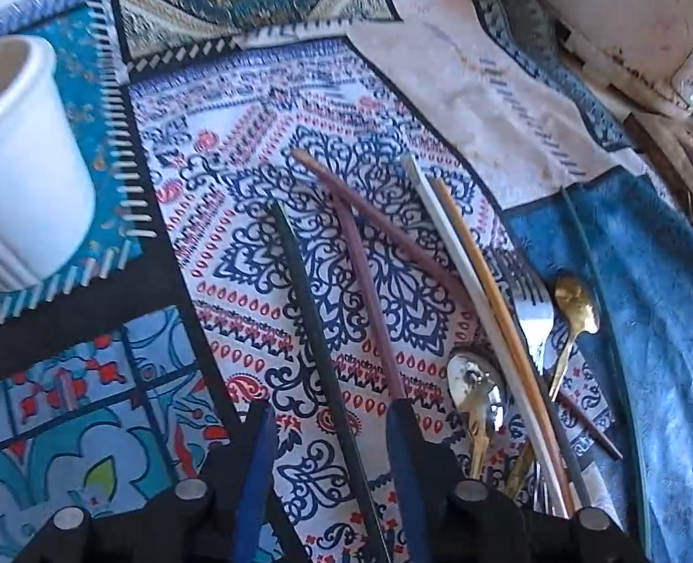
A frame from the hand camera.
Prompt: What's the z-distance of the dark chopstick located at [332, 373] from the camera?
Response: Around 16.5cm.

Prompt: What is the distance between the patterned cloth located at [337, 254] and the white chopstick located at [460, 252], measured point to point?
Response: Around 5.8cm.

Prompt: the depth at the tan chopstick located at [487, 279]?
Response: Around 17.9cm.

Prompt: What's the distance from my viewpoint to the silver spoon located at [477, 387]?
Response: Around 17.0cm.

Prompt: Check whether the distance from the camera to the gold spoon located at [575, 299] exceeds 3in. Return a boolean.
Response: True

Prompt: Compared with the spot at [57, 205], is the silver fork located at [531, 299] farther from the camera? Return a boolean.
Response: True

